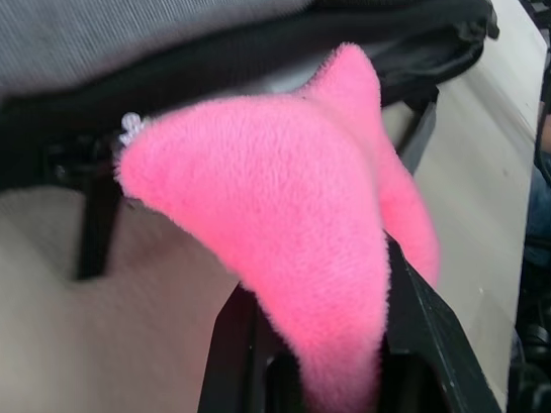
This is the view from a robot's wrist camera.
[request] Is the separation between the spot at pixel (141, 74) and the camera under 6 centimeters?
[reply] no
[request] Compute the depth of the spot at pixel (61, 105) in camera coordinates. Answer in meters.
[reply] 0.090 meters
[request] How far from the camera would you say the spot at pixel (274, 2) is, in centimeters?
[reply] 10.9 centimeters
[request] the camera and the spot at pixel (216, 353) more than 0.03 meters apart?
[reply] yes
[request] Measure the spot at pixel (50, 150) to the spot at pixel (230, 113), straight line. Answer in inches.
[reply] 2.1 inches
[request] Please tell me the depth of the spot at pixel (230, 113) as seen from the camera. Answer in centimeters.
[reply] 6.2 centimeters
